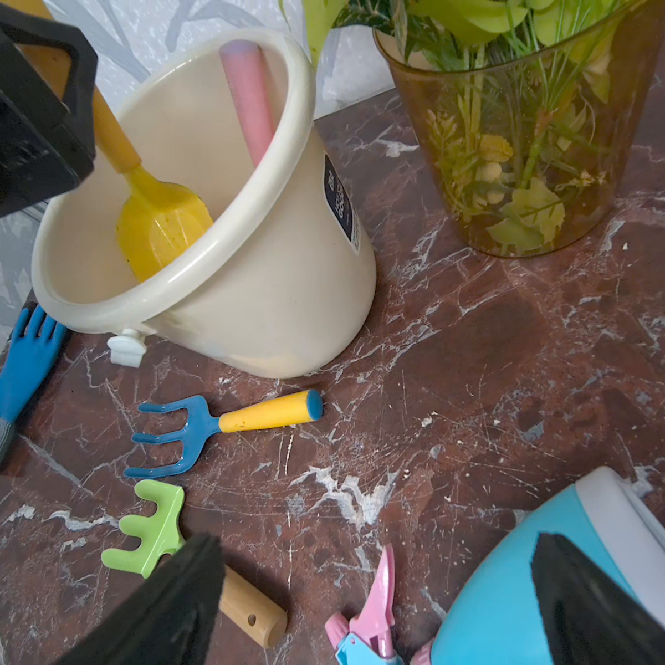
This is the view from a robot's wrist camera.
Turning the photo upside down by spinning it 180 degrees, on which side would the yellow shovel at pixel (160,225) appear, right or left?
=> right
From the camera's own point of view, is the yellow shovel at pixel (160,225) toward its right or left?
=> left
